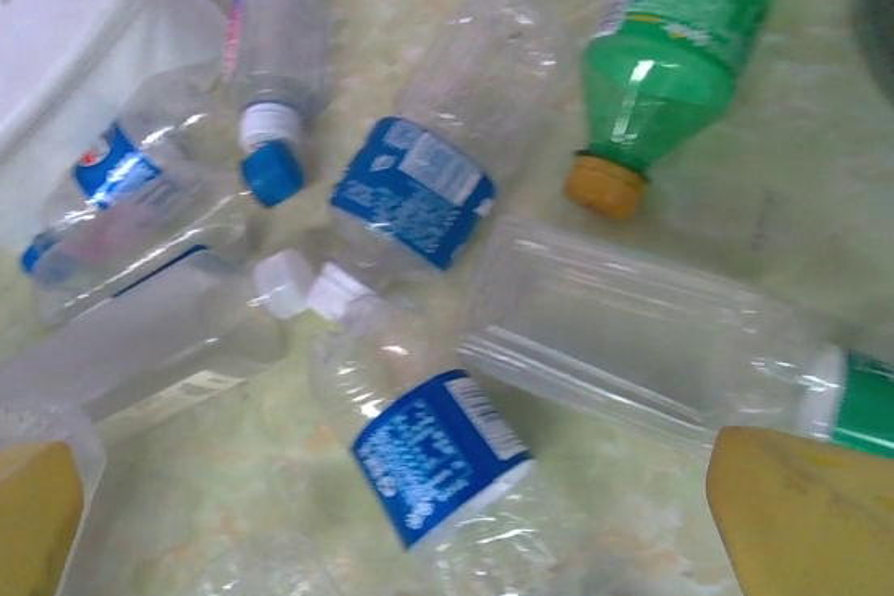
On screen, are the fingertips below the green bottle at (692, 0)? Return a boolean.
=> true
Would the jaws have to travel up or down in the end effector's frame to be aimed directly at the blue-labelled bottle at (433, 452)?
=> down
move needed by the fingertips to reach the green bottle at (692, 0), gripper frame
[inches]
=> right 4.5 inches, then up 1.9 inches, then forward 7.0 inches
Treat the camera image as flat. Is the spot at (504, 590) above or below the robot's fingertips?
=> below
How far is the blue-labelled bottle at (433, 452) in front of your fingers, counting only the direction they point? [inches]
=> 3.6 inches
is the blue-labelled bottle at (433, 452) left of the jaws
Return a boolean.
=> false
